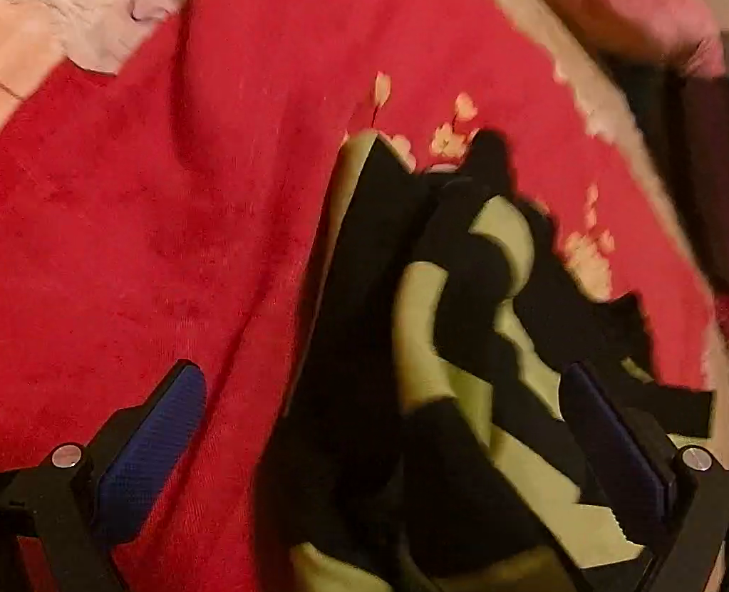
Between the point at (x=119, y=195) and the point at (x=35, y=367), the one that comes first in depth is the point at (x=35, y=367).
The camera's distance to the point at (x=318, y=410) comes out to 12.7 centimeters.
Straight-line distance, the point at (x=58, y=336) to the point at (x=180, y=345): 3.7 centimeters.
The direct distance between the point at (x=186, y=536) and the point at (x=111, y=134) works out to 12.5 centimeters.
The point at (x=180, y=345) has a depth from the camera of 12.1 centimeters.
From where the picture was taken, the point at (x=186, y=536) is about 10.4 centimeters away.
